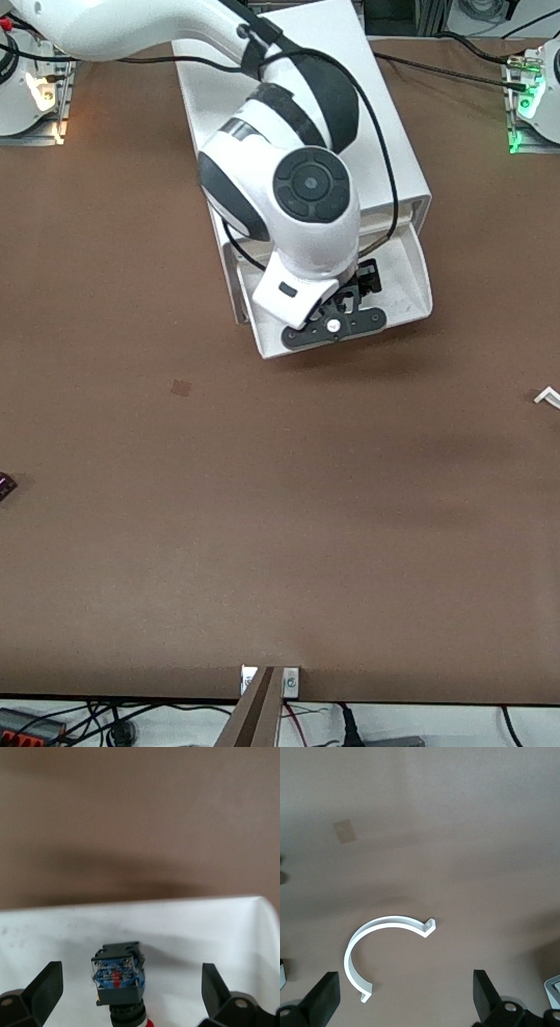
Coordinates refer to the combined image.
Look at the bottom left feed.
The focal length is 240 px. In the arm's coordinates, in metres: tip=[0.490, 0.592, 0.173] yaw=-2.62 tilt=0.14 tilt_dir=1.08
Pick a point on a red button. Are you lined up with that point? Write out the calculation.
Red button: pixel (119, 980)
Spot straight below the gripper: (144, 935)
Offset right in the picture ≈ -0.016 m
Offset up in the picture ≈ -0.026 m
Picture right, in the arm's axes = (cos(yaw), sin(yaw)) = (cos(-2.62), sin(-2.62)) = (-0.867, -0.498)
Picture up, in the arm's axes = (-sin(yaw), cos(yaw)) = (0.498, -0.867)
Move = offset right × picture right + offset up × picture up = -0.016 × (-0.867, -0.498) + (-0.026) × (0.498, -0.867) = (0.001, 0.031) m
Goal = tip + move = (0.490, 0.592) + (0.001, 0.031) = (0.491, 0.623) m
Distance to move = √(0.001² + 0.031²) = 0.031 m
Lined up (within 0.02 m)? 0.031 ≥ 0.02, so no
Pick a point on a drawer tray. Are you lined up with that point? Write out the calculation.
Drawer tray: pixel (228, 936)
Spot straight below the gripper: (144, 935)
Offset right in the picture ≈ 0.075 m
Offset up in the picture ≈ 0.001 m
Picture right, in the arm's axes = (cos(yaw), sin(yaw)) = (cos(-2.62), sin(-2.62)) = (-0.867, -0.498)
Picture up, in the arm's axes = (-sin(yaw), cos(yaw)) = (0.498, -0.867)
Move = offset right × picture right + offset up × picture up = 0.075 × (-0.867, -0.498) + 0.001 × (0.498, -0.867) = (-0.065, -0.038) m
Goal = tip + move = (0.490, 0.592) + (-0.065, -0.038) = (0.425, 0.554) m
Distance to move = √((-0.065)² + (-0.038)²) = 0.075 m
Lined up (within 0.02 m)? 0.075 ≥ 0.02, so no
